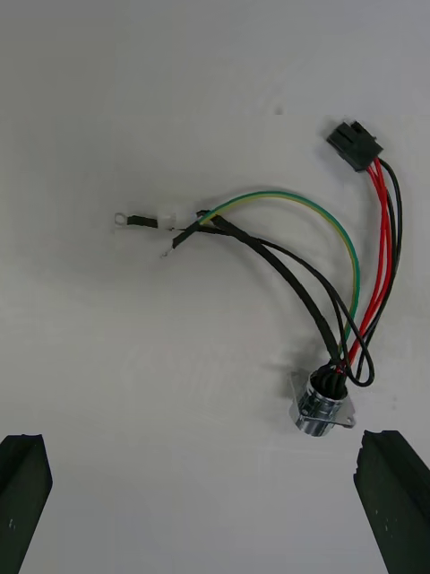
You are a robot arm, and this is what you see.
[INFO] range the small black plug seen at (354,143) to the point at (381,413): 16 cm.
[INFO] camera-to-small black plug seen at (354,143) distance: 19 cm.
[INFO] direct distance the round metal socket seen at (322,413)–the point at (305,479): 7 cm.
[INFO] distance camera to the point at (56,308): 22 cm.
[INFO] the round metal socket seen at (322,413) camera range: 20 cm.
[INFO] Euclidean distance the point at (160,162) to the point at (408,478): 18 cm.
